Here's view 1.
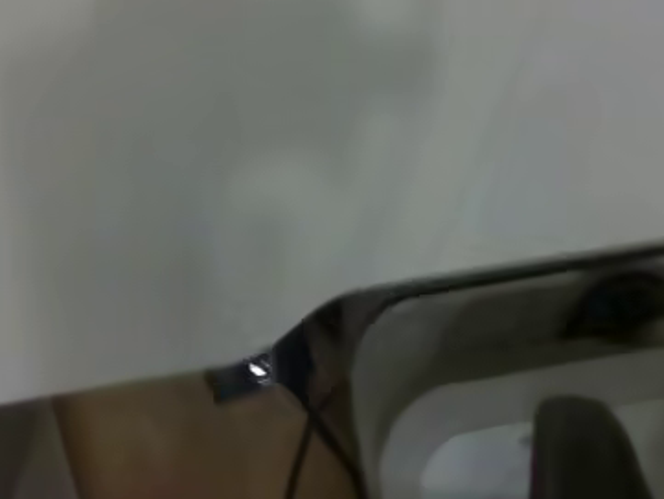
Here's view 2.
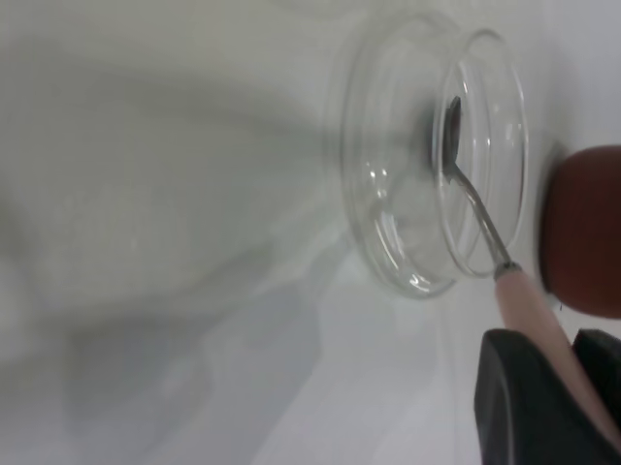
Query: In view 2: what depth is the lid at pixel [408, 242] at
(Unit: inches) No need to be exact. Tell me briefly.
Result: 8 in from the camera.
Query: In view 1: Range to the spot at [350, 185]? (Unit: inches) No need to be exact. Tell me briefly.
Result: I'd estimate 18 in.
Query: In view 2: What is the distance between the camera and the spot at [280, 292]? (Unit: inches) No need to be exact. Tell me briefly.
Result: Roughly 6 in from the viewpoint.
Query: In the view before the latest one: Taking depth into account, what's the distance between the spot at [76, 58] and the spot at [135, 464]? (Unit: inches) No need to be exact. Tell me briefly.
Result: It's about 24 in.
